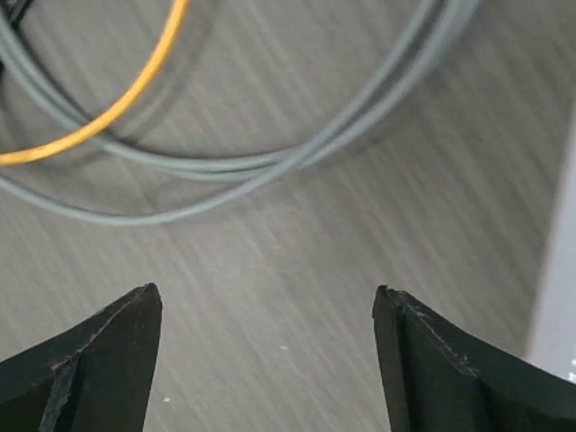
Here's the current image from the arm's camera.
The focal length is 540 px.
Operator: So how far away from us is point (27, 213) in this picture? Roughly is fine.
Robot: 12 inches
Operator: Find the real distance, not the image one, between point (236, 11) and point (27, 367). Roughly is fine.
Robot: 9 inches
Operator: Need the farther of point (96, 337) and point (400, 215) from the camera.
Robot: Point (400, 215)
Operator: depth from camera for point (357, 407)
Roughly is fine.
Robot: 11 inches
